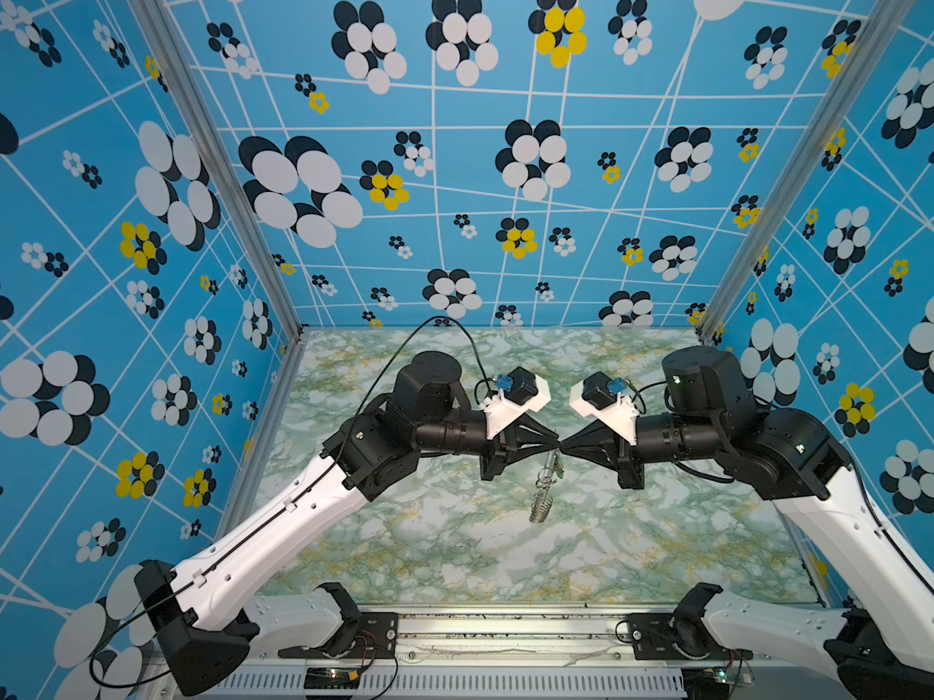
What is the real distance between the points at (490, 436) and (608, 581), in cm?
50.0
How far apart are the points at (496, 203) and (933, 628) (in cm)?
92.1
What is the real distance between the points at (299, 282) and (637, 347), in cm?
92.9
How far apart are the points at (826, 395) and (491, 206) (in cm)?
79.4
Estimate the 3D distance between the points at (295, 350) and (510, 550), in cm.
79.6
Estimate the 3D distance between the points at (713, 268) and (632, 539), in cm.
71.0
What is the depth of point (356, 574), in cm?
81.7
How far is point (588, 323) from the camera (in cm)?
125.6
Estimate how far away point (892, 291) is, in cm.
70.9
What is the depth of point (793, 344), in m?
0.927
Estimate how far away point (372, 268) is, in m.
1.109
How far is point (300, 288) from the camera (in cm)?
115.5
